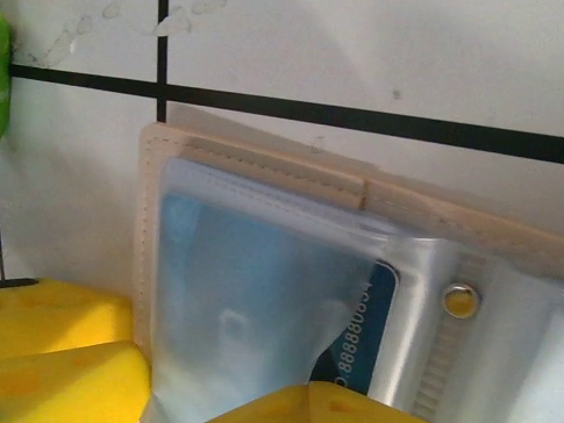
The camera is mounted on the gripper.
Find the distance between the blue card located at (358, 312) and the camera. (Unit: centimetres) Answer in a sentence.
Seen from the camera, the blue card located at (358, 312) lies at a depth of 8.2 centimetres.

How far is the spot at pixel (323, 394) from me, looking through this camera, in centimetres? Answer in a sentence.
The camera is separated from the spot at pixel (323, 394) by 8.2 centimetres.

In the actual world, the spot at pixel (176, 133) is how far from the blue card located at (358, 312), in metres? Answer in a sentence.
The direct distance between the spot at pixel (176, 133) and the blue card located at (358, 312) works out to 0.066 metres.

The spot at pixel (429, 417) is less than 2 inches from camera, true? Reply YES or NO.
NO

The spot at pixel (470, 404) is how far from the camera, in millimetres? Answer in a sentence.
The z-distance from the camera to the spot at pixel (470, 404) is 75 millimetres.

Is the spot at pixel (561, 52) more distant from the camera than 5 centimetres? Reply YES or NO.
YES

